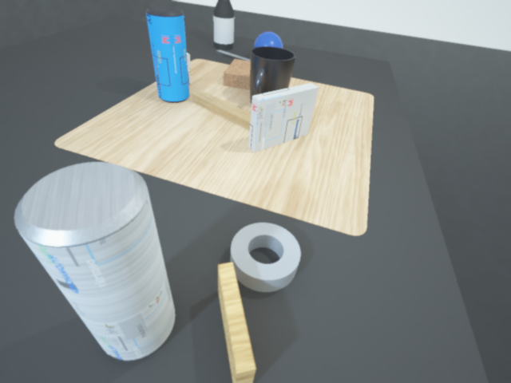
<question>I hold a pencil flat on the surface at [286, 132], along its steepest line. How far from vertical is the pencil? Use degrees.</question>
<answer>0°</answer>
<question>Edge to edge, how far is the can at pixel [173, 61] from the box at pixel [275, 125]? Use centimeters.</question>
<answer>16.9cm</answer>
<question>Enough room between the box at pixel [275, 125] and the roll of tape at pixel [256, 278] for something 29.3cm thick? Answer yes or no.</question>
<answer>no</answer>
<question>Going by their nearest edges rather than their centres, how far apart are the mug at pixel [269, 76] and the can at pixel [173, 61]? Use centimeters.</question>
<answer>10.3cm</answer>
